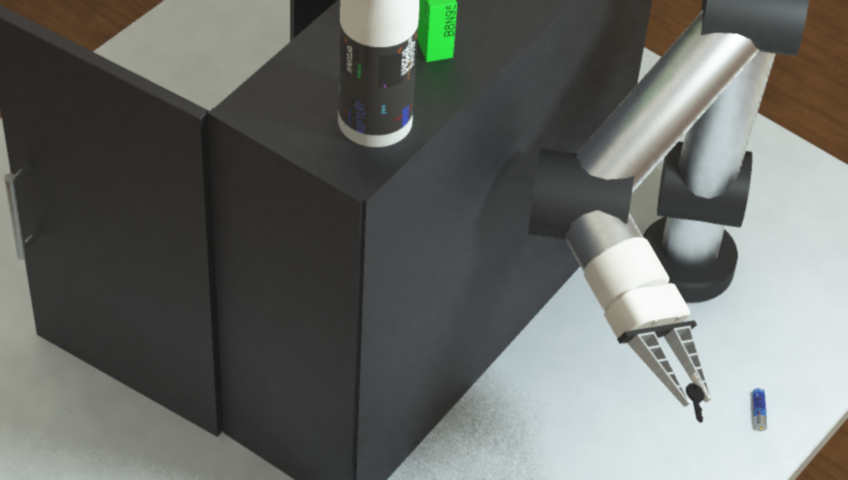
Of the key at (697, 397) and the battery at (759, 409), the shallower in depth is the key.
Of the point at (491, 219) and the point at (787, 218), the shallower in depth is the point at (491, 219).
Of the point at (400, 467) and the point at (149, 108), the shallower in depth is the point at (149, 108).
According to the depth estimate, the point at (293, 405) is 2.10 m from the camera.
